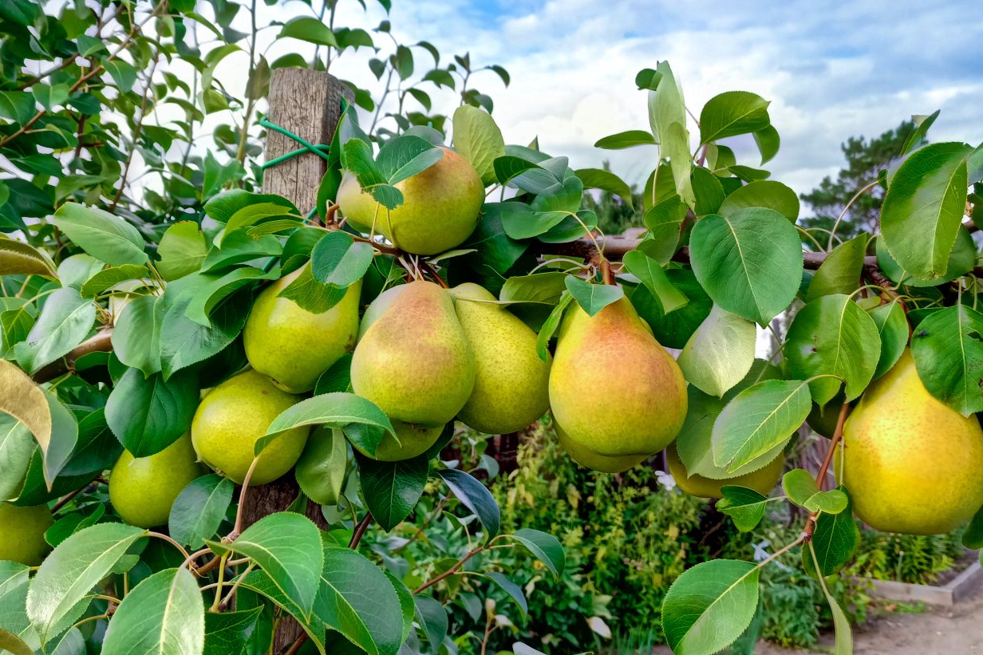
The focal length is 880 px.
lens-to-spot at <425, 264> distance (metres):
0.564
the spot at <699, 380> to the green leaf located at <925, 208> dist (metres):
0.144
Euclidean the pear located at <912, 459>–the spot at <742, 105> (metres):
0.218
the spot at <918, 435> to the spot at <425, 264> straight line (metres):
0.301
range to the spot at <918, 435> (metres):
0.454
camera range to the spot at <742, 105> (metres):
0.512
